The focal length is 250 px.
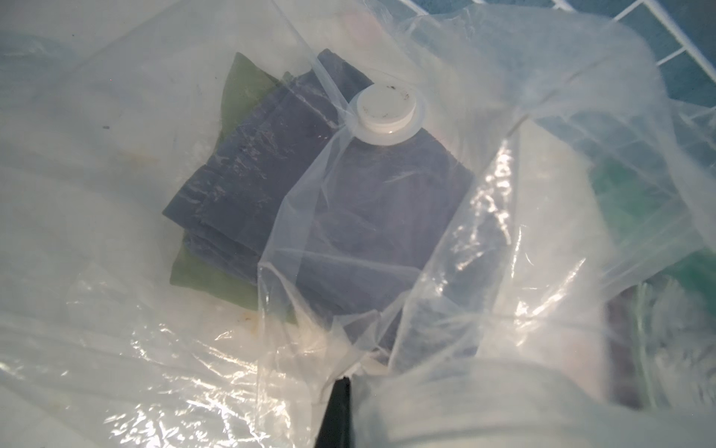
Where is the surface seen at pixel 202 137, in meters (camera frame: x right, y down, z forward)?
(-0.113, -0.062, 0.186)

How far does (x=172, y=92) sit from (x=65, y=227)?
0.361ft

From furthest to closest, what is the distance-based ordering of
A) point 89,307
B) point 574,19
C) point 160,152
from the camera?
point 574,19 > point 160,152 > point 89,307

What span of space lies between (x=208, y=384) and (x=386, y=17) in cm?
36.0

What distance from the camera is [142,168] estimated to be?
173 mm

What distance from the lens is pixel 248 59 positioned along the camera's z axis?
0.685ft

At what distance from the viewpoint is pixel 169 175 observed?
17.6 centimetres

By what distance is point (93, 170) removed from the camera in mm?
165

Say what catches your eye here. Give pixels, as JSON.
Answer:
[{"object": "round white valve", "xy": [387, 112]}, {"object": "folded blue-grey garment", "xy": [367, 232]}]

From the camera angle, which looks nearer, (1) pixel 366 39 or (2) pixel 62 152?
(2) pixel 62 152

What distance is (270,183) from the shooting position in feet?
0.551

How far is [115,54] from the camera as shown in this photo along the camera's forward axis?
186 mm

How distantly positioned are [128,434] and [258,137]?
0.186 m

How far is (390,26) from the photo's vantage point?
0.281 metres

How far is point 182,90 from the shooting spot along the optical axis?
0.192 m

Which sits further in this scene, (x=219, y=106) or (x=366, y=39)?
(x=366, y=39)

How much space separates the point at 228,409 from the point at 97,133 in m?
0.194

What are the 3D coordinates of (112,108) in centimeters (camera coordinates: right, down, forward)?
(-17.2, -7.9, 17.7)
